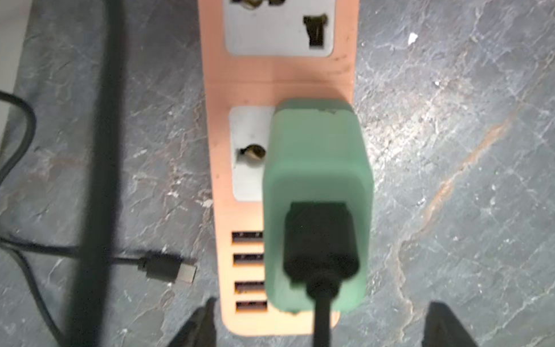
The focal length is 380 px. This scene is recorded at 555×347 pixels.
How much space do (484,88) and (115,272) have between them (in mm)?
183

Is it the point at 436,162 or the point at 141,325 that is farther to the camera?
the point at 141,325

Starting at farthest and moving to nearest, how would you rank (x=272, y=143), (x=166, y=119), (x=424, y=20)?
(x=166, y=119) > (x=424, y=20) > (x=272, y=143)

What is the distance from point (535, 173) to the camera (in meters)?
0.165

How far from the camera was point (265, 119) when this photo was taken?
12.4 cm

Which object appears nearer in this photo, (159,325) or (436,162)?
(436,162)

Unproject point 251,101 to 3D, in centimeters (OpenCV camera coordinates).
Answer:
(-0.8, -2.2, 12.1)

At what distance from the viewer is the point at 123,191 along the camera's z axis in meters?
0.175

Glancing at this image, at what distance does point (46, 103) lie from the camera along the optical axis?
0.519 ft

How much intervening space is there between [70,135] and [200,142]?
52mm

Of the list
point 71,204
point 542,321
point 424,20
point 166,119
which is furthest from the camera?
point 542,321

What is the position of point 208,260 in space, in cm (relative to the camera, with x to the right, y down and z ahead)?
(-3.1, 3.7, 19.1)

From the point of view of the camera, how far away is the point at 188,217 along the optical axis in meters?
0.180

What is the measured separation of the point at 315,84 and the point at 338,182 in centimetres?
3.7

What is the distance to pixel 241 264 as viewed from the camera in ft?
0.505

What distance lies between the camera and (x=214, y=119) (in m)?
0.125

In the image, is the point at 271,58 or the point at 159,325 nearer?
the point at 271,58

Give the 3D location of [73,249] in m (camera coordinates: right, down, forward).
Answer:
(-0.091, 0.030, 0.190)

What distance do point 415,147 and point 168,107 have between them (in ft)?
0.343

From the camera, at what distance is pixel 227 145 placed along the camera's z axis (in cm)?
12.9

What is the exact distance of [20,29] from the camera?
5.55 inches

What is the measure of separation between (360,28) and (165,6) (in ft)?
0.239

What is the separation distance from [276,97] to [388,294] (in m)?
0.125
